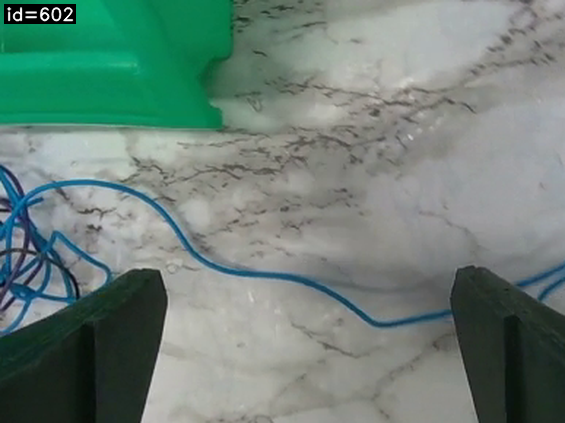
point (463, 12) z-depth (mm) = 167
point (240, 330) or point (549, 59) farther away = point (240, 330)
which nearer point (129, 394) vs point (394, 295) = point (129, 394)
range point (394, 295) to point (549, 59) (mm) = 87
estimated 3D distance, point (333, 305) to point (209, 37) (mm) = 96
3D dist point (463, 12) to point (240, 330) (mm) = 131
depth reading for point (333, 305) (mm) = 195
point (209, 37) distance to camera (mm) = 179
